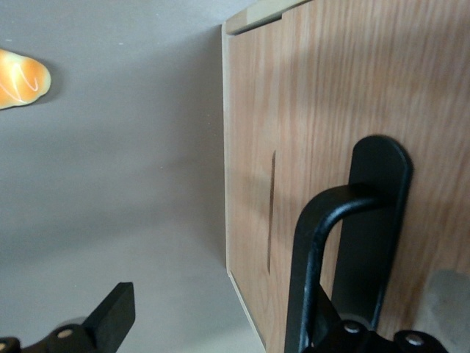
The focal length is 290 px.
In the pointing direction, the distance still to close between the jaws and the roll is 4.5 in.
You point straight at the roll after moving 7.1 in to the left and 5.0 in up.
